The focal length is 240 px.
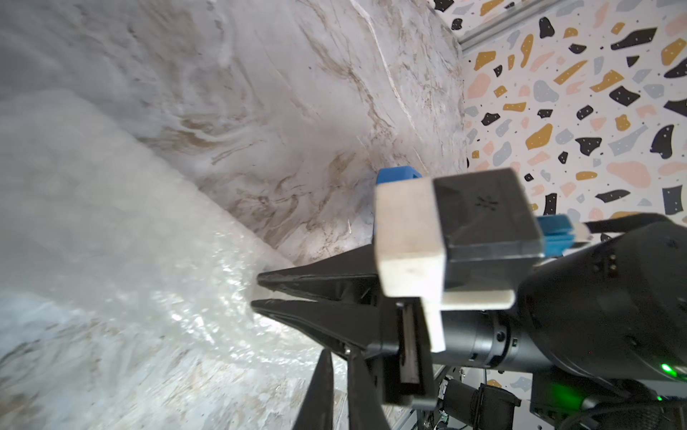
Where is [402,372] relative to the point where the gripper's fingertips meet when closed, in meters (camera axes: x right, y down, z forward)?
(0.033, 0.024, 0.033)

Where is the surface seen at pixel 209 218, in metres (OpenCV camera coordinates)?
(-0.077, -0.003, 0.142)

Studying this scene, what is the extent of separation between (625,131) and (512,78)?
0.256 metres

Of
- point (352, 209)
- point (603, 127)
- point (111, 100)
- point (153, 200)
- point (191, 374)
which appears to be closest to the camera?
point (153, 200)

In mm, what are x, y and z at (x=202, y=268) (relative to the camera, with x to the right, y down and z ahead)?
(-78, 24, 138)

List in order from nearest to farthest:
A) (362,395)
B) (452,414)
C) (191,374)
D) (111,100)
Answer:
1. (362,395)
2. (111,100)
3. (191,374)
4. (452,414)

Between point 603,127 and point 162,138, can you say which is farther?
point 603,127

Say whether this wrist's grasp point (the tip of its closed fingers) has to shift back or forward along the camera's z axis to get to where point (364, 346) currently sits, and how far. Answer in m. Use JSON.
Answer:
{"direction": "forward", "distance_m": 0.029}

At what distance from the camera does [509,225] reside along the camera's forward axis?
0.222ft

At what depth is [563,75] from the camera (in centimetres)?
55.6

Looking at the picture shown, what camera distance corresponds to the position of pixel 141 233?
120mm

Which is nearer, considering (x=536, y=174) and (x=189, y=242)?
(x=189, y=242)

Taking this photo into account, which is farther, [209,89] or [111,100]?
[209,89]

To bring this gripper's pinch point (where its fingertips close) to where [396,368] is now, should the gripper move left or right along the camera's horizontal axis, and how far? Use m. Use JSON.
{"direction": "right", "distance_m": 0.031}

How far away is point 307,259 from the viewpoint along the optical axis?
0.900 ft

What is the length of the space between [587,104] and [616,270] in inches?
26.88

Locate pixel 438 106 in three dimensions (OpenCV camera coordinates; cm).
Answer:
(21.9, -24.1, 53.0)

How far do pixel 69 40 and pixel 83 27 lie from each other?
0.039 ft

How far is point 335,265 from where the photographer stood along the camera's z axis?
154 millimetres

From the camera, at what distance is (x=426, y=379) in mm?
123

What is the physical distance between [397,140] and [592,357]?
358 mm

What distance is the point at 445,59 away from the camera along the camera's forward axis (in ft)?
1.852

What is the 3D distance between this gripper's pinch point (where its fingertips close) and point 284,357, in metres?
0.098

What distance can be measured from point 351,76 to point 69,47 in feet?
0.896

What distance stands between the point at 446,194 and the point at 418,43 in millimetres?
519

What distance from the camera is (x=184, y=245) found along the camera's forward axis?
0.434 feet

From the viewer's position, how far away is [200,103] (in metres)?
0.200
